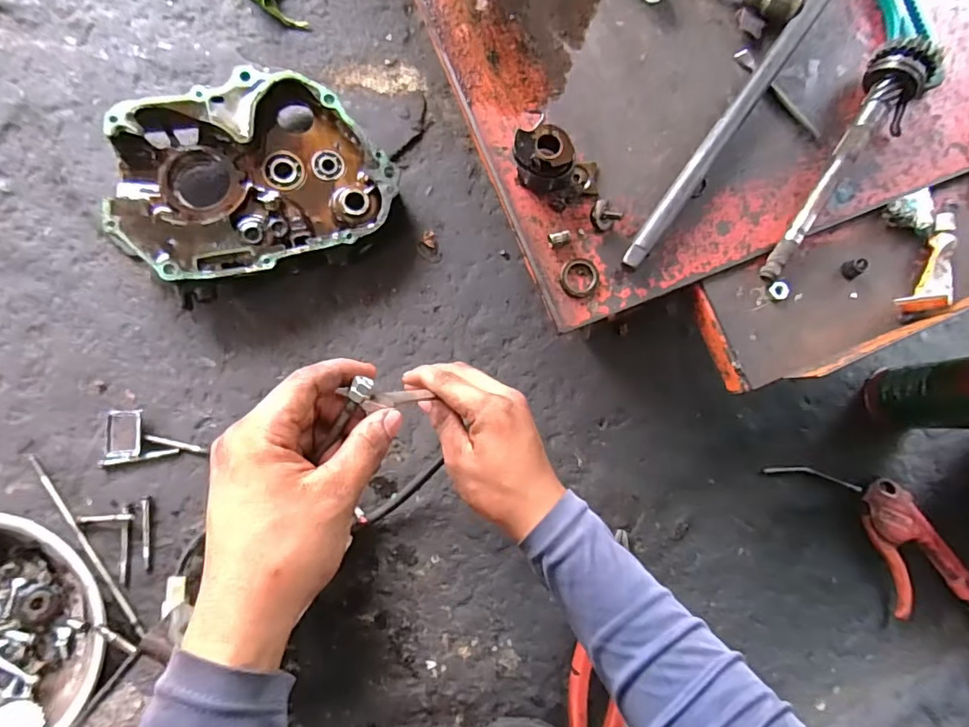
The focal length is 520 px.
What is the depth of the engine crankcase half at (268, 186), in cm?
48.9
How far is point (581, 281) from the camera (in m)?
0.360
